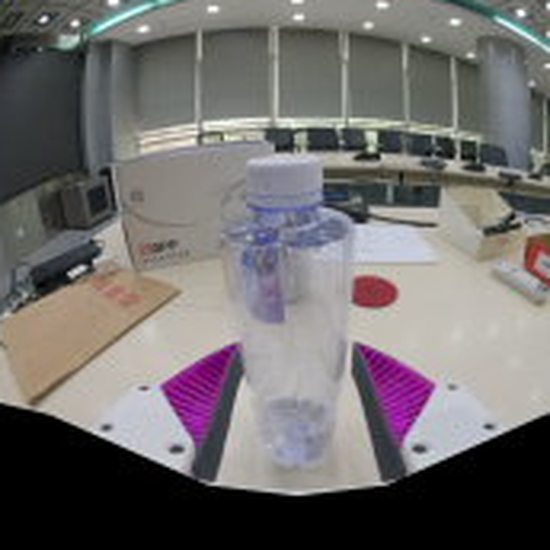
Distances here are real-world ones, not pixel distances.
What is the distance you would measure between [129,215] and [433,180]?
1.92 meters

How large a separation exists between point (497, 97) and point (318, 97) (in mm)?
3289

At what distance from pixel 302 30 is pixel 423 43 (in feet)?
8.20

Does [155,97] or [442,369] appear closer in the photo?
[442,369]

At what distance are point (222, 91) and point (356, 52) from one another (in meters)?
2.69

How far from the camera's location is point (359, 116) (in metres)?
4.55

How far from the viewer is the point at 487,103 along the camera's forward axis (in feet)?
9.36

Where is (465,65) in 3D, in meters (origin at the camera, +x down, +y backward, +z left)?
(-4.650, -3.782, -4.278)

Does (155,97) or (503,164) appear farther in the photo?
(155,97)

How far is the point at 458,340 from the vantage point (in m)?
0.31

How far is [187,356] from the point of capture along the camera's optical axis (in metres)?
0.33

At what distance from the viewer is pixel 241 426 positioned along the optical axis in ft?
0.79

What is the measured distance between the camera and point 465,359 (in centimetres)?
27.6

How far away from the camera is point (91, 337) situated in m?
0.34

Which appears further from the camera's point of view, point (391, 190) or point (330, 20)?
point (330, 20)

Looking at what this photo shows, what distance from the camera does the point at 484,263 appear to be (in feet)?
1.54

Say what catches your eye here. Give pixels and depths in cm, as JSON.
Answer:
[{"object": "white box", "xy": [180, 206], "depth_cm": 49.1}, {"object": "table", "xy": [468, 334], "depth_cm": 31.2}]

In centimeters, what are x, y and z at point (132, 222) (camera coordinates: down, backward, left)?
(-9.1, -46.9, 26.9)
